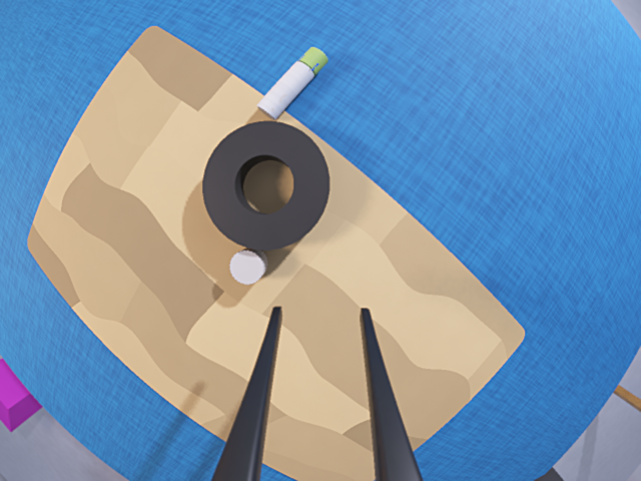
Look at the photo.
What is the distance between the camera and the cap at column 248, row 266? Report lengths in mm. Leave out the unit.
159
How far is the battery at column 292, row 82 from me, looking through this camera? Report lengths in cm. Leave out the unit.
15.0
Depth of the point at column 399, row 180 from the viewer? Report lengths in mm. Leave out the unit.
172
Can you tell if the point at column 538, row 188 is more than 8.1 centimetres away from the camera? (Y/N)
Y
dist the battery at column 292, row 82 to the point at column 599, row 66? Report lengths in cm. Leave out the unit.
30.3
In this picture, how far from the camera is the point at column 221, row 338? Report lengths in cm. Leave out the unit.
18.0
